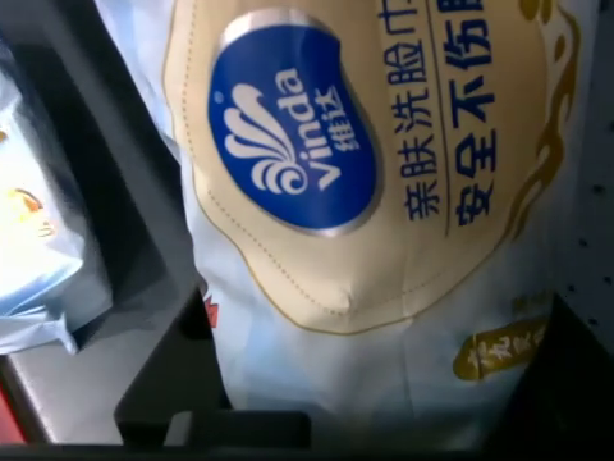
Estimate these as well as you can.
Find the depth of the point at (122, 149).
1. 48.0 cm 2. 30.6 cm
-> 2. 30.6 cm
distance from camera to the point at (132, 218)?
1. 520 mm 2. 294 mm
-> 2. 294 mm
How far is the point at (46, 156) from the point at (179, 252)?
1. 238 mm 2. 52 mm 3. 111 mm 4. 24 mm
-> 3. 111 mm
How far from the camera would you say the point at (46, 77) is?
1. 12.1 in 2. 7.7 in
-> 1. 12.1 in
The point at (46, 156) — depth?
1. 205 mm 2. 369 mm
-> 1. 205 mm
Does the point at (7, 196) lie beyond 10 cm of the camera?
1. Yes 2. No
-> 1. Yes
